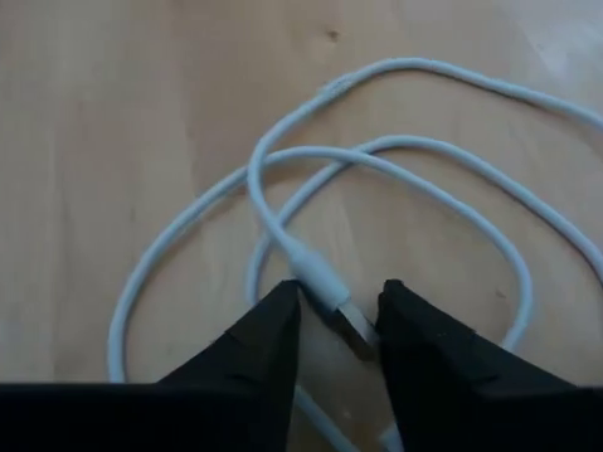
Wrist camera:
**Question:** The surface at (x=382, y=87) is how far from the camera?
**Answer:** 13.4 cm.

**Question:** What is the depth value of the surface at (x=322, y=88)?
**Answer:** 13.4 cm.

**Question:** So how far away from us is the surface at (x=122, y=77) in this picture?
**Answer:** 13.6 cm.

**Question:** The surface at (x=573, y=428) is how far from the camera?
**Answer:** 4.0 cm.

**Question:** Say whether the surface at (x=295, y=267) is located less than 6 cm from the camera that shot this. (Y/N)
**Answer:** N.

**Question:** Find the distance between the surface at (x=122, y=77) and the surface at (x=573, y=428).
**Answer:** 14.7 cm.

